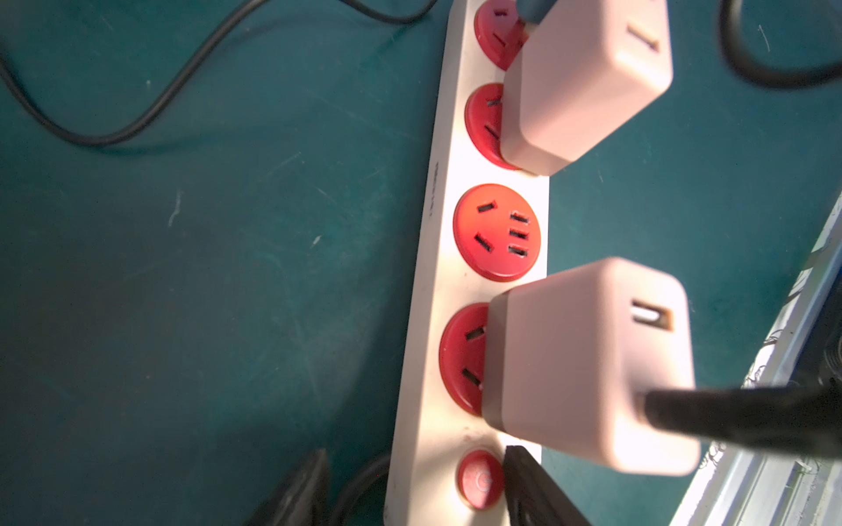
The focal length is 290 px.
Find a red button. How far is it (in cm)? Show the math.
Location: (480, 470)
Edge pixels: (458, 484), (503, 475)
Size in pixels = √((503 − 458)² + (484 − 475)²) = 46 px
Real size ≈ 1.4 cm
Depth = focal length × real size / size in pixels = 290 × 1.4 / 46 = 8.8 cm
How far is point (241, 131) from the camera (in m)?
0.121
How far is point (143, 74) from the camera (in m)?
0.114
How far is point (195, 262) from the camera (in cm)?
11.0
